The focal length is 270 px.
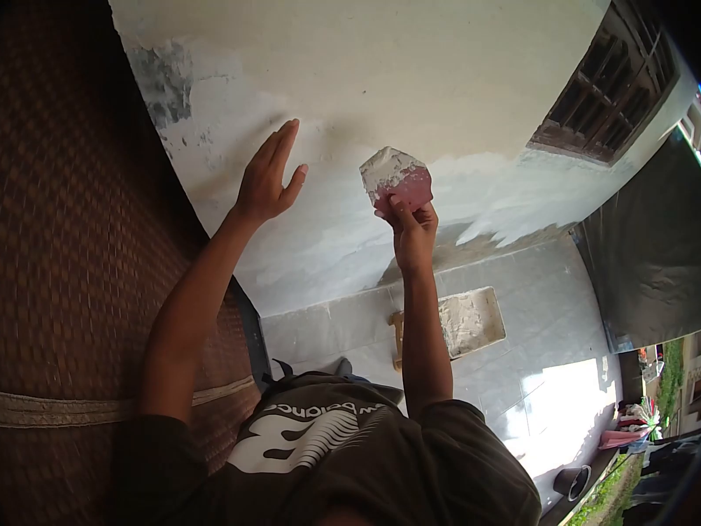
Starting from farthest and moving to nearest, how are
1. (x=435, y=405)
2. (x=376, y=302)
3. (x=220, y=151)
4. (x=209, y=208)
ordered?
(x=376, y=302) → (x=209, y=208) → (x=220, y=151) → (x=435, y=405)

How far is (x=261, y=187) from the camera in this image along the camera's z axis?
0.353m

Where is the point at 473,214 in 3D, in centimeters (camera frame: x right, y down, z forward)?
(52.4, -20.5, 104.9)

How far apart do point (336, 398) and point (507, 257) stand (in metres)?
2.065

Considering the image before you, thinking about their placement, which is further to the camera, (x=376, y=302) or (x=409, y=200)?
(x=376, y=302)

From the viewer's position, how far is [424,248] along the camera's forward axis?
38.8cm

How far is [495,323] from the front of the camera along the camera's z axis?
3.915 feet

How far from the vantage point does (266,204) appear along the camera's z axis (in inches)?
14.34

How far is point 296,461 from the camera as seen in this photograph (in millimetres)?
214

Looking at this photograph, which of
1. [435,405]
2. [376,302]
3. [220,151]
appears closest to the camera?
[435,405]

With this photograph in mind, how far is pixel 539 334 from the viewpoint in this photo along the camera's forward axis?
68.57 inches

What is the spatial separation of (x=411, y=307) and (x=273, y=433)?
27.7 centimetres

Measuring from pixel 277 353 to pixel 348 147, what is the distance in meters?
1.238

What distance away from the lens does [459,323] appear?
1.145m

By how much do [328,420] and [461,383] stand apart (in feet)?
5.018

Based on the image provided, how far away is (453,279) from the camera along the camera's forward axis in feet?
5.943

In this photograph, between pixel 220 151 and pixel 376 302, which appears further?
pixel 376 302

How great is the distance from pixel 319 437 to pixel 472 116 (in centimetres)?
66.3

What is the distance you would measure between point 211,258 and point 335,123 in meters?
0.322

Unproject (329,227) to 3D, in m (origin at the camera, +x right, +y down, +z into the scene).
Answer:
(-0.062, -0.107, 0.807)

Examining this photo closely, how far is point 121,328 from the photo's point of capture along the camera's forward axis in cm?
25.8

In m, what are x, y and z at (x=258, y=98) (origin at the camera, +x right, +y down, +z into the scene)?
(-0.137, -0.257, 0.344)

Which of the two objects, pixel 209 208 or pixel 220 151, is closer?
pixel 220 151
